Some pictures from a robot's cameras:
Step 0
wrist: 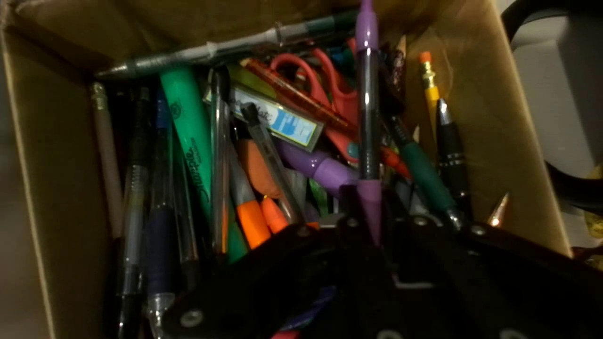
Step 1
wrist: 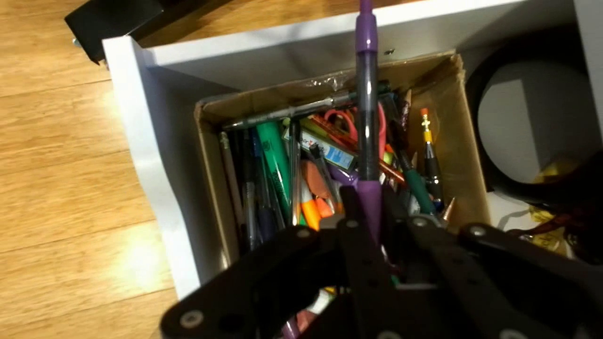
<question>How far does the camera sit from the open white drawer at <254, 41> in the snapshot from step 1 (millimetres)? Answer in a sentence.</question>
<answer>From the lens, the open white drawer at <254, 41> in the snapshot from step 1 is about 230 mm away.</answer>
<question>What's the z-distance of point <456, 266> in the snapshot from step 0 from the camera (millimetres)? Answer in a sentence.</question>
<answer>The image puts point <456, 266> in the snapshot from step 0 at a depth of 95 mm.</answer>
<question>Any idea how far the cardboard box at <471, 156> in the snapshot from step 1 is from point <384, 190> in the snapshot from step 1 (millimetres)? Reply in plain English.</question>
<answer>Straight-line distance, the cardboard box at <471, 156> in the snapshot from step 1 to point <384, 190> in the snapshot from step 1: 147 mm.</answer>
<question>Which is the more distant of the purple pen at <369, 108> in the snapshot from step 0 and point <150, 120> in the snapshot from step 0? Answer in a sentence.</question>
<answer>Between point <150, 120> in the snapshot from step 0 and the purple pen at <369, 108> in the snapshot from step 0, the one that lies farther from the camera is point <150, 120> in the snapshot from step 0.</answer>
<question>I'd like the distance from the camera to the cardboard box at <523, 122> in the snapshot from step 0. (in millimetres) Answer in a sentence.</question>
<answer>In camera coordinates, the cardboard box at <523, 122> in the snapshot from step 0 has a depth of 154 mm.</answer>
